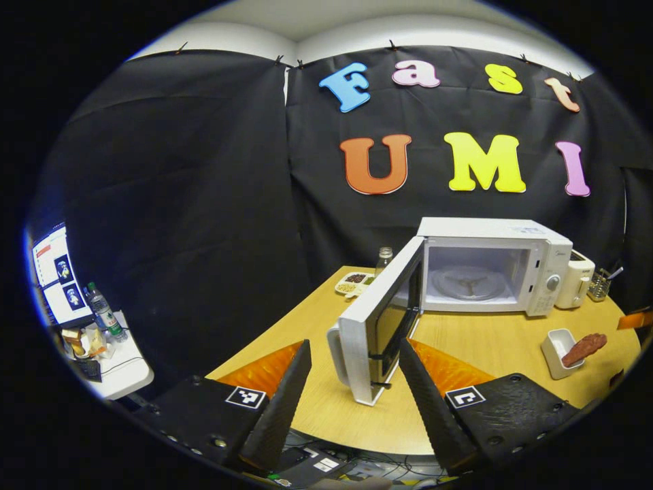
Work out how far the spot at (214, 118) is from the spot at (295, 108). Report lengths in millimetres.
About 428 mm.
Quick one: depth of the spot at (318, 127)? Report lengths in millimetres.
Approximately 880 mm.
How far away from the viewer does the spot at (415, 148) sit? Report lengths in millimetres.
Roughly 756 mm.
